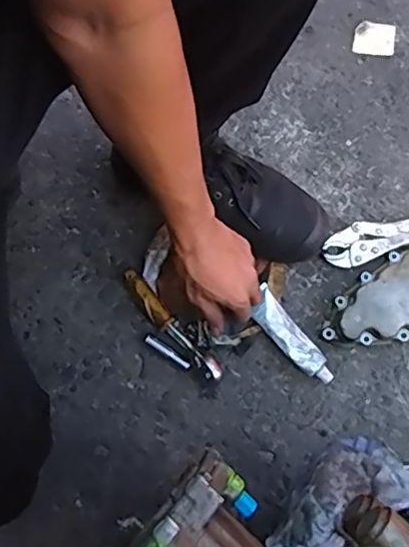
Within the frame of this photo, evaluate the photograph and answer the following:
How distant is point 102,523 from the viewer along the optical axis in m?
0.69

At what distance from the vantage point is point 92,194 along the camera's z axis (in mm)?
767

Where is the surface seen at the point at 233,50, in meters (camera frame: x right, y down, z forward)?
(0.025, -0.193, 0.486)

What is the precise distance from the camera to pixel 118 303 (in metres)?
0.74

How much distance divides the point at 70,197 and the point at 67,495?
0.37m

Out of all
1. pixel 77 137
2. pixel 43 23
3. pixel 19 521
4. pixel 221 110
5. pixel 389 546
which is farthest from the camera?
pixel 77 137

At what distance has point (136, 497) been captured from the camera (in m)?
0.70

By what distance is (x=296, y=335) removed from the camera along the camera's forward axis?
2.363 ft

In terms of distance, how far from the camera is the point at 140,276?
2.401ft

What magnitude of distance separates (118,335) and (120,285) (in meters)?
0.06

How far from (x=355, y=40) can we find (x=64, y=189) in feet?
1.51

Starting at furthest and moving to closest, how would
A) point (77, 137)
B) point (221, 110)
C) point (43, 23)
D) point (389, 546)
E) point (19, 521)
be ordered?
point (77, 137) > point (19, 521) > point (221, 110) > point (389, 546) > point (43, 23)

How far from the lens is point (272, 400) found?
2.365 ft

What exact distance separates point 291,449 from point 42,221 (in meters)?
0.43

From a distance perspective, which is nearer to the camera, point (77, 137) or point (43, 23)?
point (43, 23)

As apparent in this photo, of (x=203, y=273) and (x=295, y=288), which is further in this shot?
(x=295, y=288)

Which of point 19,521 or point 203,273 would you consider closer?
point 203,273

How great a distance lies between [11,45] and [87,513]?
1.737 feet

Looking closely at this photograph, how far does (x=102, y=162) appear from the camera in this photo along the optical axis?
2.536 feet

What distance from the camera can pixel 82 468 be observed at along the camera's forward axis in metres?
0.71

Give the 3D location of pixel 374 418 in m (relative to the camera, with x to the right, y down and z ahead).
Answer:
(0.206, 0.175, 0.718)

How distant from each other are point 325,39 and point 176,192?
453 millimetres

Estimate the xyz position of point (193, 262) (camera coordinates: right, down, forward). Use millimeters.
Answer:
(-12, -12, 577)
